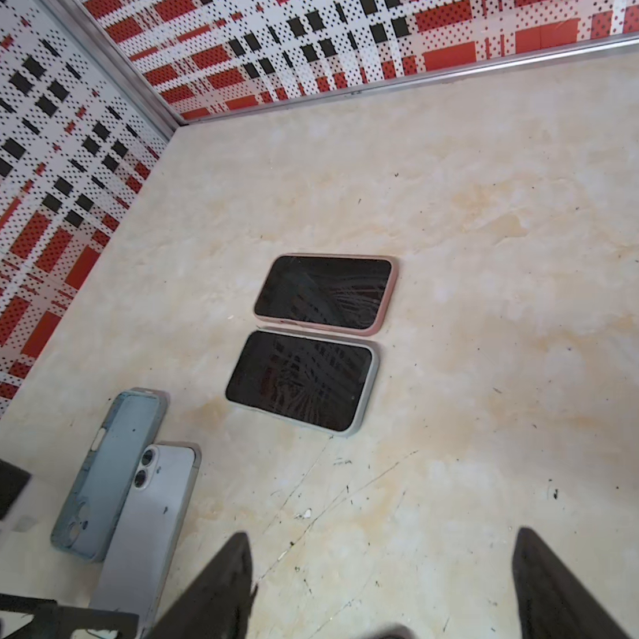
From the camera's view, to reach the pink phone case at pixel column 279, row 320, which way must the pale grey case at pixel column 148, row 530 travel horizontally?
Right
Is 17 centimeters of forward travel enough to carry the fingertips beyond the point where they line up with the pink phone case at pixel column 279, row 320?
No
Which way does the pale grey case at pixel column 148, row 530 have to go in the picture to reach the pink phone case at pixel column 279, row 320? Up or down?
Up
